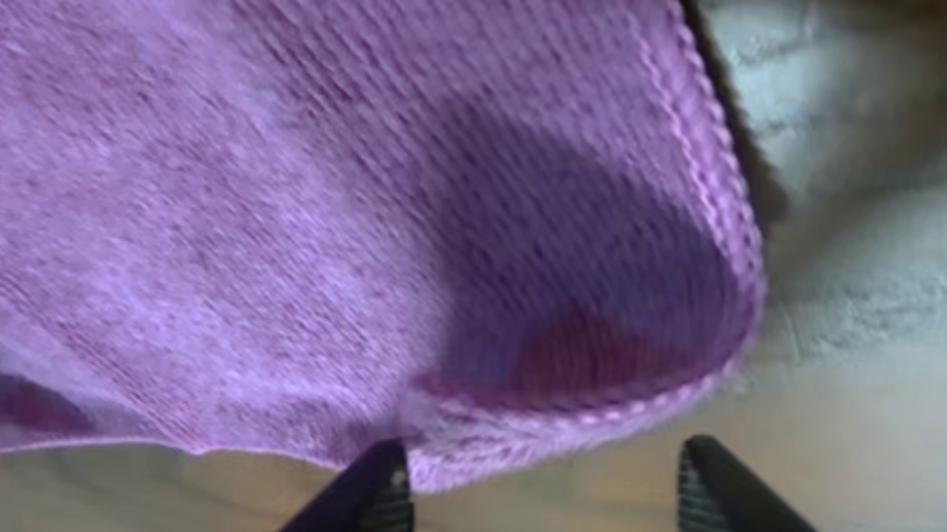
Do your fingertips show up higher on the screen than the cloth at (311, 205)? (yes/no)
no
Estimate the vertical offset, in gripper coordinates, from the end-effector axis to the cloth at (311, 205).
3.3 centimetres up
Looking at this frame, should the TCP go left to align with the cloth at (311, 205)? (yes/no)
yes
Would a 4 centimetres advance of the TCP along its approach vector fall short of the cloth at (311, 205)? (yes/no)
no
